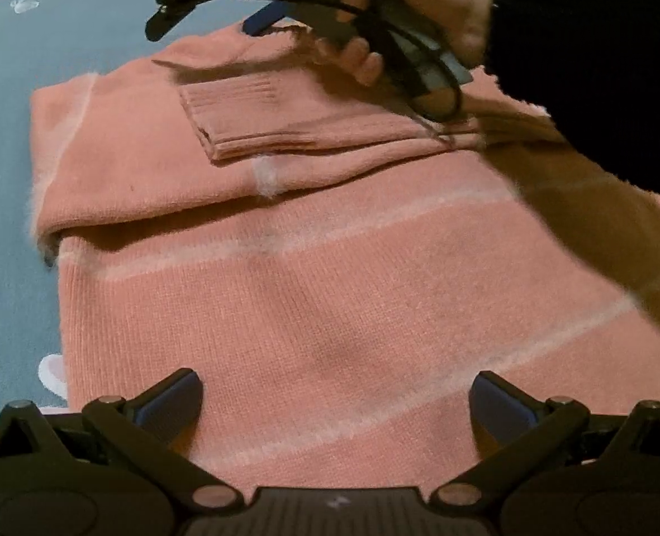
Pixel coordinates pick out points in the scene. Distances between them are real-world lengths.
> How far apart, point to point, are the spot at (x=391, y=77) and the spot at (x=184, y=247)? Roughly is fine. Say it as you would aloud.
Sixteen centimetres.
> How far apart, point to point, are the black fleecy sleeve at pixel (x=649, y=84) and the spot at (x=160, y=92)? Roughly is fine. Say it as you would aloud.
Twenty-eight centimetres.
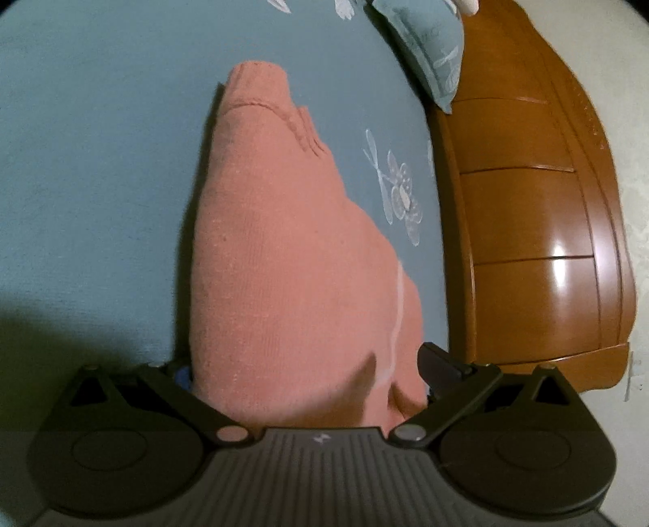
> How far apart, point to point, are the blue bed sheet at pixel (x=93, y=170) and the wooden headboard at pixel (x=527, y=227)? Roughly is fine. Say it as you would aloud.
Eighty-three centimetres.
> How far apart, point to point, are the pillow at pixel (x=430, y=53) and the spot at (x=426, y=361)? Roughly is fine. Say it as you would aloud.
Seventy-seven centimetres.
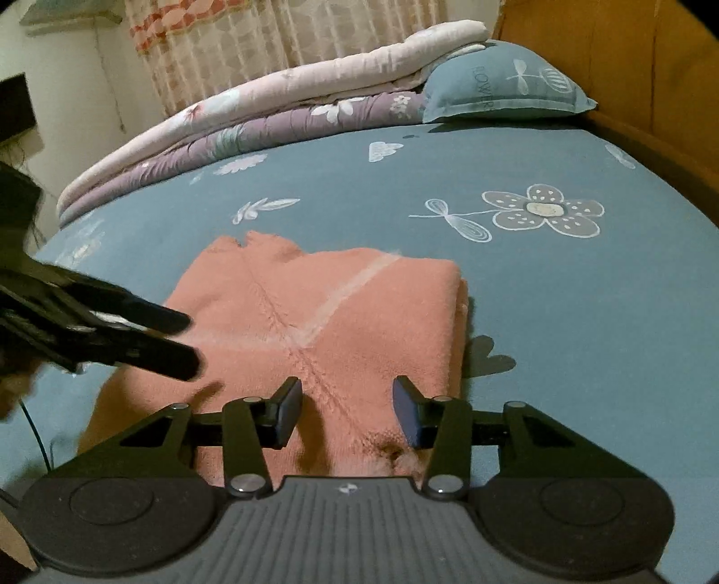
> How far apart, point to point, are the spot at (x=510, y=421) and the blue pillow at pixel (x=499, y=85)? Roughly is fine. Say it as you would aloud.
Seventy-nine centimetres.
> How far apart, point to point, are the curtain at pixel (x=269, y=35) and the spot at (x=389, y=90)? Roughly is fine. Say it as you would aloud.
One hundred seventy-eight centimetres.
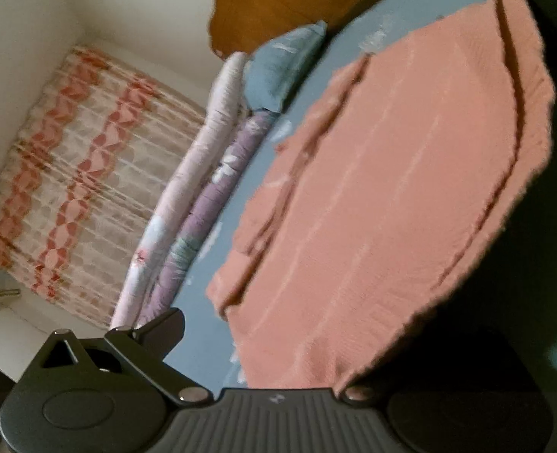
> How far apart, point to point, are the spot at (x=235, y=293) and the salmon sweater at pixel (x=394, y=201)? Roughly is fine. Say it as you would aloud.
Twenty-six centimetres.
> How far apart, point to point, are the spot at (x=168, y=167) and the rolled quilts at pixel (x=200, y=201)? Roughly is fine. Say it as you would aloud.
One hundred sixty-one centimetres.
